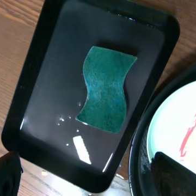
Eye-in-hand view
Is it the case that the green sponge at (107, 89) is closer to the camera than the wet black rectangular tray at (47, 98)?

Yes.

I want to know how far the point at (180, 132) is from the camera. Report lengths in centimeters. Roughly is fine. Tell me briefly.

The camera is separated from the point at (180, 132) by 27cm.

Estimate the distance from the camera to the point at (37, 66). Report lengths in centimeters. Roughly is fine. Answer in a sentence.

The distance between the lens and the point at (37, 66) is 28cm.

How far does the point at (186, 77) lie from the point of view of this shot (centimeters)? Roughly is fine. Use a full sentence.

The distance between the camera and the point at (186, 77) comes out to 26cm.

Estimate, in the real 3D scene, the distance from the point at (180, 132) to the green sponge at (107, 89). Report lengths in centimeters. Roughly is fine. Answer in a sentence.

In the real scene, the point at (180, 132) and the green sponge at (107, 89) are separated by 13cm, point to point.

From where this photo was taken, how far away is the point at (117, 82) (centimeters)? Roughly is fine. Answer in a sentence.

The point at (117, 82) has a depth from the camera of 25cm.

